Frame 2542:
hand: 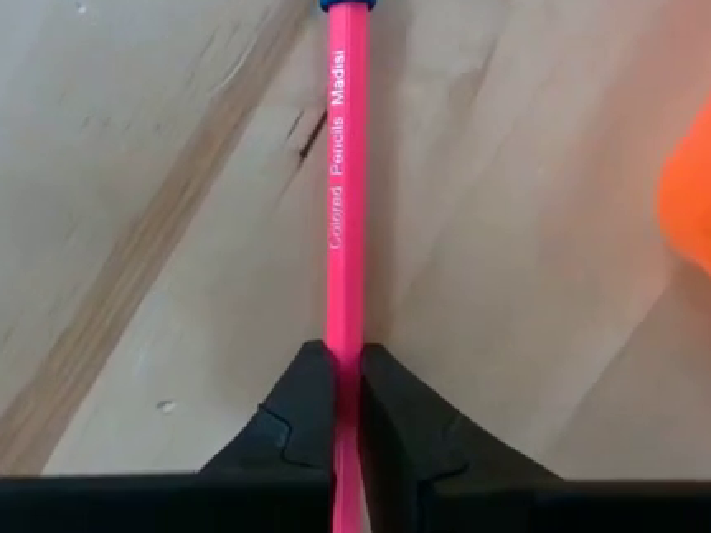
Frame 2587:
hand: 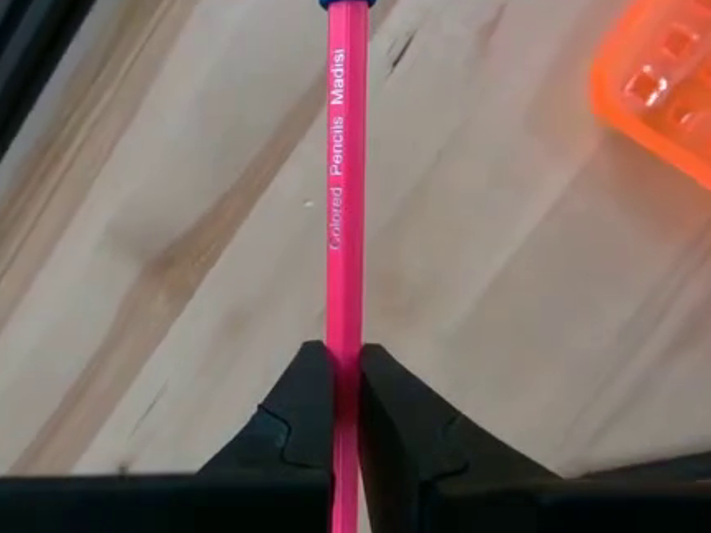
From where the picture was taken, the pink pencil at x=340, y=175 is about 9.5 centimeters away.
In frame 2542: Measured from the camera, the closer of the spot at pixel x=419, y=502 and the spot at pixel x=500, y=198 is the spot at pixel x=419, y=502.
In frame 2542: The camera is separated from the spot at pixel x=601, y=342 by 10.8 centimeters.
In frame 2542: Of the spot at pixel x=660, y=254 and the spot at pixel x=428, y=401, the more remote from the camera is the spot at pixel x=660, y=254.
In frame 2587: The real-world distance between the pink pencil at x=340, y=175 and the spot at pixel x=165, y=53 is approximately 14.0 centimeters.
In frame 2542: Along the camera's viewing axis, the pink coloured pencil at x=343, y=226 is 9.7 centimeters out.
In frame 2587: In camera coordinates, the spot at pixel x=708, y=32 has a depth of 18.9 centimeters.
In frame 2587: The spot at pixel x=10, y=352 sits 21.0 centimeters from the camera.
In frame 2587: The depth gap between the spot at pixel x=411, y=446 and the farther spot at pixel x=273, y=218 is 13.7 centimeters.
